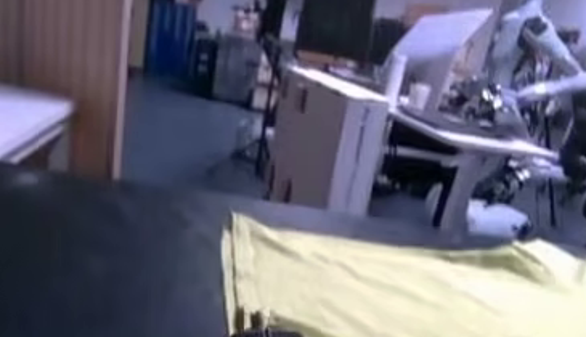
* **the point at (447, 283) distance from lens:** 56.8 cm.
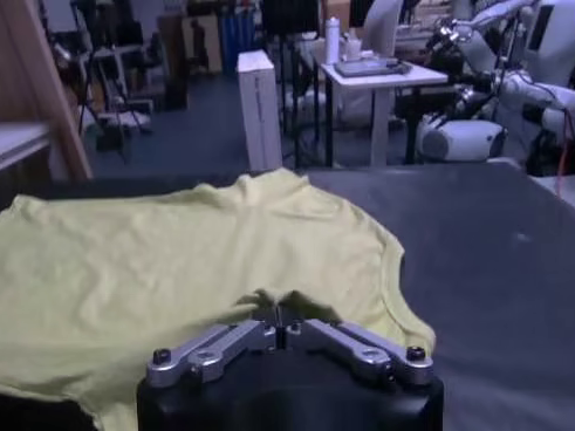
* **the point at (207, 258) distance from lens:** 43.8 cm.
